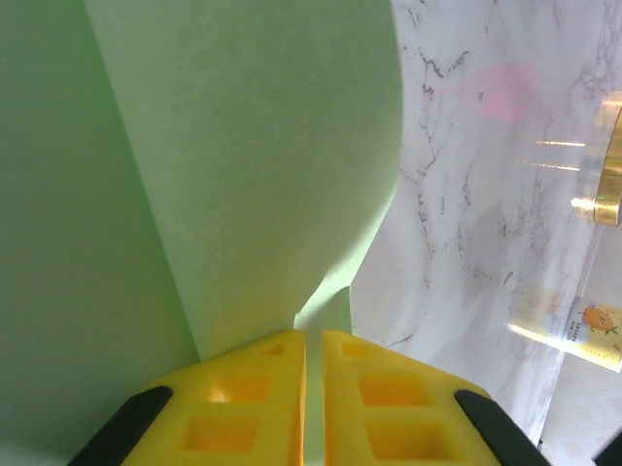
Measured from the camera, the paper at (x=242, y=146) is 6.9 cm away.
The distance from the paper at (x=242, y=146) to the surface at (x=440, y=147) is 8.0 cm.
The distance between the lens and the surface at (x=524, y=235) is 22.8 cm.
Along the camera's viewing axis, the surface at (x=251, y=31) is 6.5 cm out.
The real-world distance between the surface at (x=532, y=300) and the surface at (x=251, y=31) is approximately 30.4 cm.
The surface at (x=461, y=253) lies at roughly 16.1 cm from the camera.
